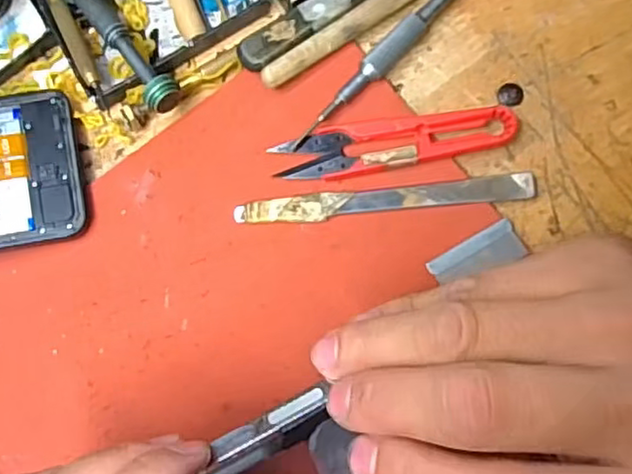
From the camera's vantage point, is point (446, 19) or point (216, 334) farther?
point (446, 19)

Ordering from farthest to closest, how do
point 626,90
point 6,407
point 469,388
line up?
point 626,90
point 6,407
point 469,388

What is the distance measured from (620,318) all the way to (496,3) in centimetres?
19.4

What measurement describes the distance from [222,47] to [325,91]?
58 mm

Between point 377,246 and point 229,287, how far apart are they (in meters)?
0.069

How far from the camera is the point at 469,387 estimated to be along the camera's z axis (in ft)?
0.541

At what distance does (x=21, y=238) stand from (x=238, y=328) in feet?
0.363

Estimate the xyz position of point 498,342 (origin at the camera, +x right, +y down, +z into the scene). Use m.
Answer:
(0.046, 0.028, 0.179)

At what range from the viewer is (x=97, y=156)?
31.1 centimetres

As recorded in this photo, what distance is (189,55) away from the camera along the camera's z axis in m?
0.319

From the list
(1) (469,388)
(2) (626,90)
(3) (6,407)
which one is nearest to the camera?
(1) (469,388)

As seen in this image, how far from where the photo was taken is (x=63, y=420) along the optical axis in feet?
0.929

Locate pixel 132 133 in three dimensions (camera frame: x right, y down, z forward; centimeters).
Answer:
(-9.2, -5.1, 31.1)

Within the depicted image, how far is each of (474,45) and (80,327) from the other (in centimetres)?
22.6

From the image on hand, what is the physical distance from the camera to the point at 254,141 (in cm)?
30.3

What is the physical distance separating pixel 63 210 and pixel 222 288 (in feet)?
0.277

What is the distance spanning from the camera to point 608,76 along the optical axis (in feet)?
1.031

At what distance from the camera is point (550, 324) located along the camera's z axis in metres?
0.178

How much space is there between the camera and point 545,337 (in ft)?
0.581

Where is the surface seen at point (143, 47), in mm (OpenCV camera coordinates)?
(-86, -94, 312)

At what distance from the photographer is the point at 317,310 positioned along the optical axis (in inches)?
11.50

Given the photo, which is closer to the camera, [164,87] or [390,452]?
[390,452]
